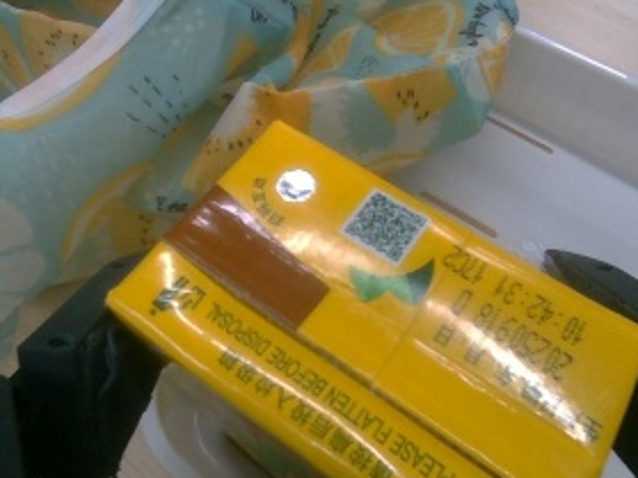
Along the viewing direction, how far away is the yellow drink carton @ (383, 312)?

About 68 millimetres.

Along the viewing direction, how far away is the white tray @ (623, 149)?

About 213 millimetres.

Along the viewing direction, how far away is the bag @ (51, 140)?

About 108 millimetres.

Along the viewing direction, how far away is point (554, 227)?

About 204 millimetres.

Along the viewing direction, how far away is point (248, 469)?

About 154 millimetres.

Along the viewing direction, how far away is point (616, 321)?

About 69 millimetres.

